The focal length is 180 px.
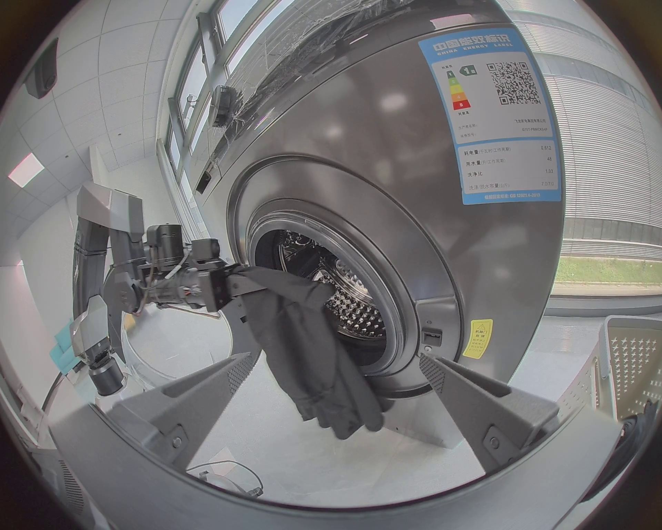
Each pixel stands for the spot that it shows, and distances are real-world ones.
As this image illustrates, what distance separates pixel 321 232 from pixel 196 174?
1.133 feet

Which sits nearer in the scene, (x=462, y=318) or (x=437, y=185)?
(x=437, y=185)

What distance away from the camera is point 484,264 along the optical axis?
0.341 ft

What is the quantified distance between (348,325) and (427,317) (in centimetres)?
30.3

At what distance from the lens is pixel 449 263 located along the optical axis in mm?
122

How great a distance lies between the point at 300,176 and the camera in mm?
168

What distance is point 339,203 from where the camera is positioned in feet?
0.527

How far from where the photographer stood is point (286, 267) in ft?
1.460

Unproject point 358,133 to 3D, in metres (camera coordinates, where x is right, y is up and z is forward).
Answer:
(0.020, 0.097, 0.112)

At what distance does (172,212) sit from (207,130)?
3.835 meters

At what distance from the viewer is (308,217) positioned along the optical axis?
0.195m

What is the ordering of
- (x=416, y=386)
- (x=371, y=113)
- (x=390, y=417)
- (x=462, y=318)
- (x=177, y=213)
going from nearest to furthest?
1. (x=371, y=113)
2. (x=462, y=318)
3. (x=416, y=386)
4. (x=390, y=417)
5. (x=177, y=213)

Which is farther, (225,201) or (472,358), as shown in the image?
(225,201)

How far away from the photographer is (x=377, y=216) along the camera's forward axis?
0.470 ft

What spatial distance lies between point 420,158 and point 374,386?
1.225ft

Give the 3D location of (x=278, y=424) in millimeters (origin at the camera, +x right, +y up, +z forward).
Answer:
(-188, -575, 497)

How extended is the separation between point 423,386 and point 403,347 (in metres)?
0.093

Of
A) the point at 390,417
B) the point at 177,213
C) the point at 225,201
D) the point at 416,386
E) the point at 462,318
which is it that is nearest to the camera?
the point at 462,318

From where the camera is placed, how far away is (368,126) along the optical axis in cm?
10.6

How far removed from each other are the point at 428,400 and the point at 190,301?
1.236 feet

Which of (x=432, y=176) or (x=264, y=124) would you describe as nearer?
(x=432, y=176)

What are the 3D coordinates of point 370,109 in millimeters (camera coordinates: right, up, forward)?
(27, 107, 98)

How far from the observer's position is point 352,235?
17.4 cm
